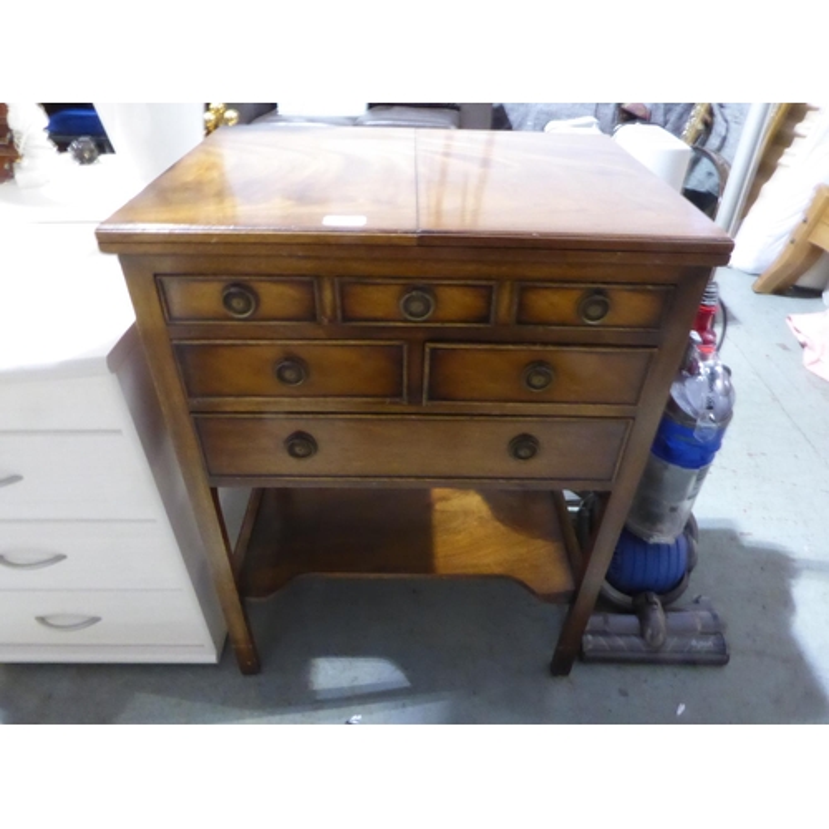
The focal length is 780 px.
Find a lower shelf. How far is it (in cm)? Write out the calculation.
Pixel: (403, 536)
Edge pixels: (241, 536), (562, 539)
Span in the image = √((562 - 241)² + (539 - 536)²) = 321 px
Physical span ≈ 51.9 cm
Distance from the camera = focal length × physical span / span in the image = 780 × 51.9 / 321 = 126.1 cm
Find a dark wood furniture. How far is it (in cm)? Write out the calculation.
Pixel: (412, 345)
Edge pixels: (143, 335), (680, 350)
Span in the image = √((680 - 143)² + (350 - 335)²) = 537 px
Physical span ≈ 62.5 cm
Distance from the camera = focal length × physical span / span in the image = 780 × 62.5 / 537 = 90.8 cm
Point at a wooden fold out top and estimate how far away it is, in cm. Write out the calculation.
Pixel: (412, 194)
Edge pixels: (108, 219), (730, 239)
Span in the image = √((730 - 108)² + (239 - 219)²) = 622 px
Physical span ≈ 71.2 cm
Distance from the camera = focal length × physical span / span in the image = 780 × 71.2 / 622 = 89.3 cm
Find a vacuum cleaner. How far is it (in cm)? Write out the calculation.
Pixel: (667, 526)
Edge pixels: (640, 662), (713, 284)
Span in the image = √((713 - 640)² + (662 - 284)²) = 385 px
Physical span ≈ 63.2 cm
Distance from the camera = focal length × physical span / span in the image = 780 × 63.2 / 385 = 128.0 cm
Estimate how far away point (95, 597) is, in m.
1.163
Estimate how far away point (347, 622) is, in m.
1.366
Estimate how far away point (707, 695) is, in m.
1.259
